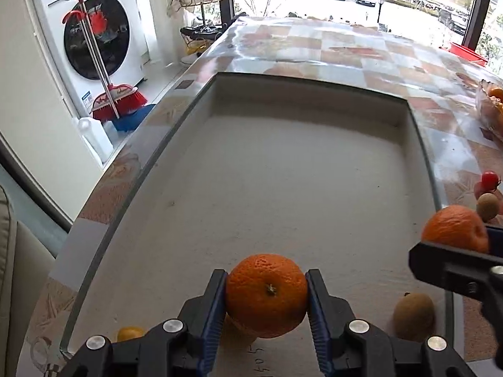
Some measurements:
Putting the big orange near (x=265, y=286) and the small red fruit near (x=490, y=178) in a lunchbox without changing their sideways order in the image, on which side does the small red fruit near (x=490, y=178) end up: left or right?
right
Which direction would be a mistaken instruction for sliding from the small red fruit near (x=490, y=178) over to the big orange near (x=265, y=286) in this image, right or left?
right
